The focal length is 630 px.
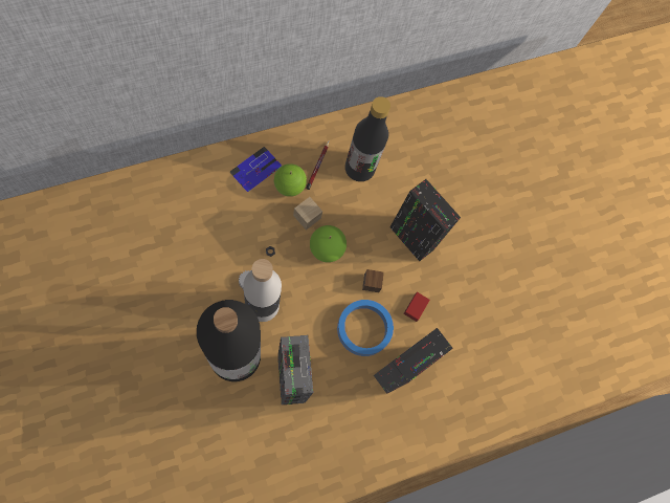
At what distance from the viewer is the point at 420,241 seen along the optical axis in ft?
3.687

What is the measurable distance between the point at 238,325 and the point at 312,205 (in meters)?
0.387

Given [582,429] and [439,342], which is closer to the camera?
[439,342]

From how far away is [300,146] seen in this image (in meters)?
1.231

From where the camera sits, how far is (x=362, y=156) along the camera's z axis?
3.687ft

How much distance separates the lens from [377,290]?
3.758 ft

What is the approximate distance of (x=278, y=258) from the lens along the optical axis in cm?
115.6

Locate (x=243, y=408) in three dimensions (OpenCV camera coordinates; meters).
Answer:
(-0.155, 0.265, 1.068)

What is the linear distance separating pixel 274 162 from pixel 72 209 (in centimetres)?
37.9

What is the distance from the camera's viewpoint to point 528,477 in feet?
4.626

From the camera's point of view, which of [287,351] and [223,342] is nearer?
[223,342]

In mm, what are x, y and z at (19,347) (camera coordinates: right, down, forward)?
(-532, 161, 1058)

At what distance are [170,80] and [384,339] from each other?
70.7cm

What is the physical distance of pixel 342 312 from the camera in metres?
1.113

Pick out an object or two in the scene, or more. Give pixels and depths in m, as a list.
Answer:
- block (373,281): 1.130 m
- bottle (230,340): 0.828 m

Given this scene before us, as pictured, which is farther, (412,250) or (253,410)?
(412,250)

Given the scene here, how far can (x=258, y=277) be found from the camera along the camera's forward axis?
903 mm

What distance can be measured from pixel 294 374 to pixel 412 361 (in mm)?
180
